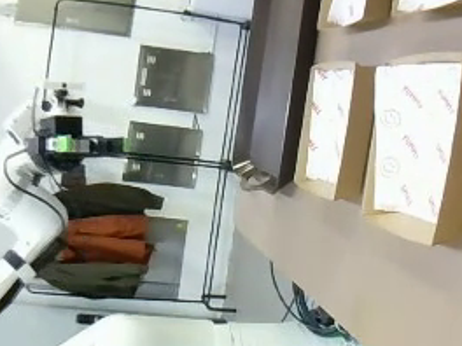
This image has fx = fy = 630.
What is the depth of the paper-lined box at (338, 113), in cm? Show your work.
Real size ≈ 14.6 cm
Edges: (327, 198), (346, 63)
Size in the image = √((346 - 327)² + (198 - 63)²) = 136 px
Distance from the camera = focal length × real size / size in the image = 630 × 14.6 / 136 = 67.6 cm
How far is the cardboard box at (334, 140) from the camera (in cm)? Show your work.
Real size ≈ 14.6 cm
Edges: (326, 198), (347, 63)
Size in the image = √((347 - 326)² + (198 - 63)²) = 137 px
Distance from the camera = focal length × real size / size in the image = 630 × 14.6 / 137 = 67.1 cm
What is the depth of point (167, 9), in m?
4.224
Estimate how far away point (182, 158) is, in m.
4.464
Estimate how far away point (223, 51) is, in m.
4.367
